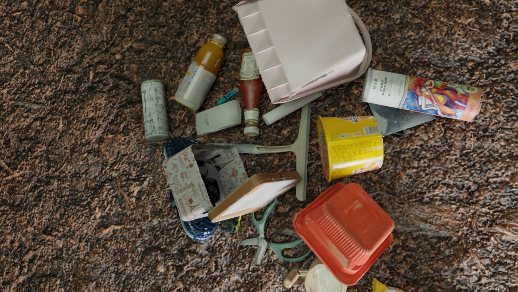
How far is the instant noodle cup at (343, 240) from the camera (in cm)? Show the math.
Opposite edges: (317, 196), (374, 261)
True span across the line of sight ≈ 16.6 cm
Span in pixels = sqrt((374 - 317)^2 + (261 - 196)^2) = 86 px
Focal length ≈ 370 px
Distance from the camera = focal length * true span / span in pixels = 370 * 16.6 / 86 = 71.4 cm
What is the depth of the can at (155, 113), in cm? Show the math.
Opposite edges: (152, 79), (158, 141)
True span across the line of sight ≈ 15.2 cm
Span in pixels = sqrt((158 - 152)^2 + (141 - 79)^2) = 62 px
Distance from the camera = focal length * true span / span in pixels = 370 * 15.2 / 62 = 90.7 cm
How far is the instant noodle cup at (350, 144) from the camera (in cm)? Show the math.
Opposite edges: (319, 148), (383, 148)
True span across the line of sight ≈ 13.1 cm
Span in pixels = 383 - 319 = 64 px
Distance from the camera = focal length * true span / span in pixels = 370 * 13.1 / 64 = 75.7 cm
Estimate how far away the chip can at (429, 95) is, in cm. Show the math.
Opposite edges: (364, 84), (480, 106)
True span across the line of sight ≈ 23.7 cm
Span in pixels = sqrt((480 - 364)^2 + (106 - 84)^2) = 118 px
Distance from the camera = focal length * true span / span in pixels = 370 * 23.7 / 118 = 74.3 cm
